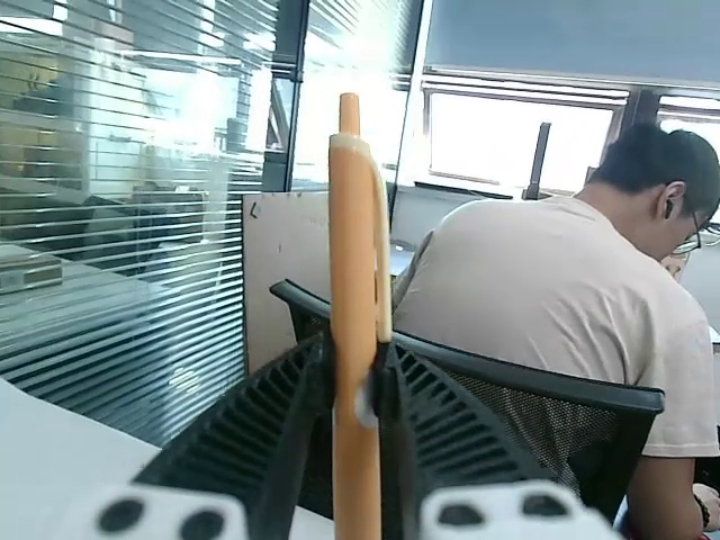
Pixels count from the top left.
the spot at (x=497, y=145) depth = 247 centimetres.
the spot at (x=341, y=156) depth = 13 centimetres.
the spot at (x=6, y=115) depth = 88 centimetres.
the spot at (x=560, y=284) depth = 70 centimetres.
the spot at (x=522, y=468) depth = 9 centimetres.
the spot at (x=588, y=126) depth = 233 centimetres.
